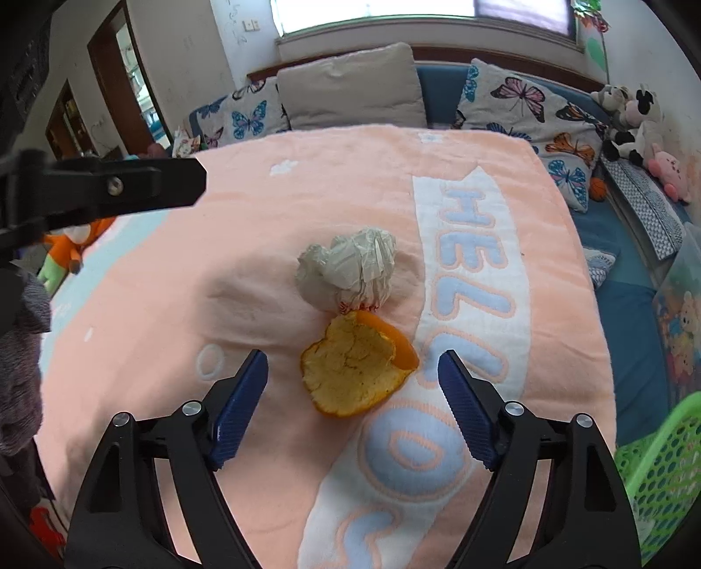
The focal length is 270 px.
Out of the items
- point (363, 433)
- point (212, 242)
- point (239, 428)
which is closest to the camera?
point (239, 428)

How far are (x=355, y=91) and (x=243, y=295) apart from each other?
966 millimetres

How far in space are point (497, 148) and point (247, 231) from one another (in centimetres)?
32.9

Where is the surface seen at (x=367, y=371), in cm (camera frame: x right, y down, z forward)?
(0.8, 4.9, 14.4)

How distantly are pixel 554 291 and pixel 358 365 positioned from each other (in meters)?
0.149

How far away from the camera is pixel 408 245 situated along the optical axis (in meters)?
0.208

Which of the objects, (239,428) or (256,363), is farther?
(256,363)

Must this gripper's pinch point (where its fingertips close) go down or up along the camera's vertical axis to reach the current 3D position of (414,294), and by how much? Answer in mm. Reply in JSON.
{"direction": "up", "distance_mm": 28}

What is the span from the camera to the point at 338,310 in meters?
0.149

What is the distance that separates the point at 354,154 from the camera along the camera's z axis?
0.325m

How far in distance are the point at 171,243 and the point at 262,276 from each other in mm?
170

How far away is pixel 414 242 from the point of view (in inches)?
8.23

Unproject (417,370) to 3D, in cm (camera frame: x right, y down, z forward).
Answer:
(3.7, 5.0, 14.5)

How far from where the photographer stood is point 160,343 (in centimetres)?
18.2

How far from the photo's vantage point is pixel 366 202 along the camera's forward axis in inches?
9.89

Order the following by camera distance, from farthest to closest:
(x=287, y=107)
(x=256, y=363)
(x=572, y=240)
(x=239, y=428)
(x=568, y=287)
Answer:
(x=287, y=107), (x=572, y=240), (x=568, y=287), (x=256, y=363), (x=239, y=428)

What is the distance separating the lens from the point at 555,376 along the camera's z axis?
0.397 ft

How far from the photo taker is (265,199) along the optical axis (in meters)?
0.290

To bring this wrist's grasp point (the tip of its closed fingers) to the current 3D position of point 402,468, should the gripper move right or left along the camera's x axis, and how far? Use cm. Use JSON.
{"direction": "right", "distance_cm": 2.4}

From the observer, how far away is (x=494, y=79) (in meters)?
0.653

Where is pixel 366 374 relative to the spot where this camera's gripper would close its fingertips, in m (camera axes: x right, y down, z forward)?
(0.006, 0.014, 0.014)

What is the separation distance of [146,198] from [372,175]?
0.254 m

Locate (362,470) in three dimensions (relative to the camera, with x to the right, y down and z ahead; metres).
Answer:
(0.005, 0.097, 0.114)

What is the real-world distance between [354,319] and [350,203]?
0.494 feet

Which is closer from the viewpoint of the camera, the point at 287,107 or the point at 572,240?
the point at 572,240

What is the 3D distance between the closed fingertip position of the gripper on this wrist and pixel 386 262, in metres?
0.053
